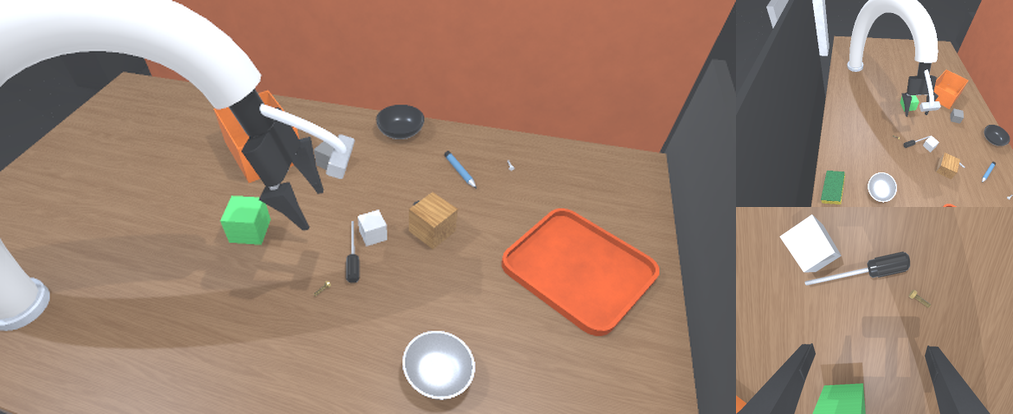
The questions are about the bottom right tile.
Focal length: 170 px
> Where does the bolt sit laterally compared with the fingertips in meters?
0.059 metres to the right
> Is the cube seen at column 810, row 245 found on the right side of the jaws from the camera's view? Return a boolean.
False
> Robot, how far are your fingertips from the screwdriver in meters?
About 0.114 metres
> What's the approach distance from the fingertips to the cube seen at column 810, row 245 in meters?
About 0.101 metres
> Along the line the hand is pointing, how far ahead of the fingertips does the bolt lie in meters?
About 0.115 metres
